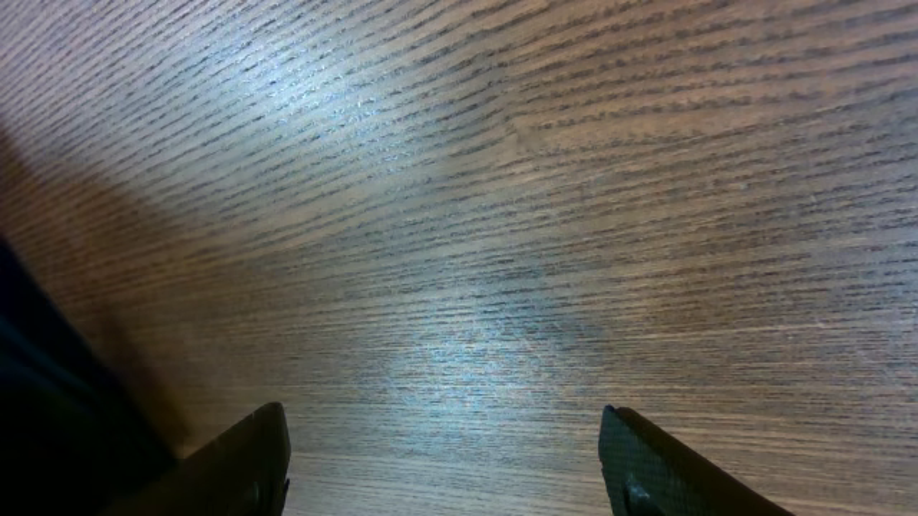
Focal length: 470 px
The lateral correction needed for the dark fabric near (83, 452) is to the left.
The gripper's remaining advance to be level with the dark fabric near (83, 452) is 3.0 inches.
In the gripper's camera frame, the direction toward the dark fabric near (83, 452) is down.
